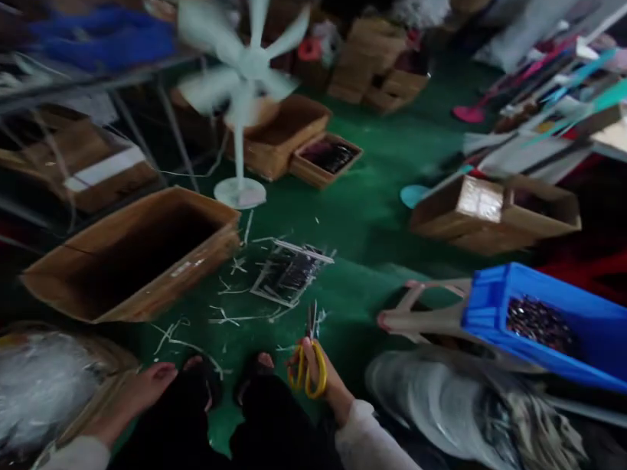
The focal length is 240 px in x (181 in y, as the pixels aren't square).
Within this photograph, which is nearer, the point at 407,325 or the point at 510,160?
the point at 407,325

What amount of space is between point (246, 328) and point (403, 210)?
1399 mm

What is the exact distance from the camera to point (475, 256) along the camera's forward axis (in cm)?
172.7

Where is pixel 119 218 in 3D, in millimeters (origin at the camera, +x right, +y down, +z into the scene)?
(-708, -82, 778)

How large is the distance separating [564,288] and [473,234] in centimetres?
66.5

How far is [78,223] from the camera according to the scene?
3.237 feet

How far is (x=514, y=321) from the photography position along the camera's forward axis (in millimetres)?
927

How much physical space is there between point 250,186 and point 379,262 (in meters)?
0.995

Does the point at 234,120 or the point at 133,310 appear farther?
the point at 234,120

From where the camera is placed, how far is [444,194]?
143.8 cm

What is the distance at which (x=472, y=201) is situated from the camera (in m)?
1.315

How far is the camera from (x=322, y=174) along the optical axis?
151.6 cm

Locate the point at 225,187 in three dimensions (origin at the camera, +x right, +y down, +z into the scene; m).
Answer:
(-0.550, -0.393, 1.414)

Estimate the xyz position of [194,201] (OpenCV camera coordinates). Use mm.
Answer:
(-468, -176, 878)

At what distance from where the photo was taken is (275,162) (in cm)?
129.8

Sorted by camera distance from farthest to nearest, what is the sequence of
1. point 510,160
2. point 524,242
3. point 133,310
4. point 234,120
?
point 524,242
point 510,160
point 234,120
point 133,310

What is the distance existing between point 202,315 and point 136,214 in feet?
2.184

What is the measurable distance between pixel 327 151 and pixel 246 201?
2.027 ft

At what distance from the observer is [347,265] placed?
143.5 cm

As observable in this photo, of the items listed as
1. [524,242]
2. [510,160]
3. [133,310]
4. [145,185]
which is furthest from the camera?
[524,242]

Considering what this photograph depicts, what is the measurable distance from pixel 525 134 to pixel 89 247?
192.5 cm

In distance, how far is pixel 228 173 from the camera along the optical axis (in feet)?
5.332
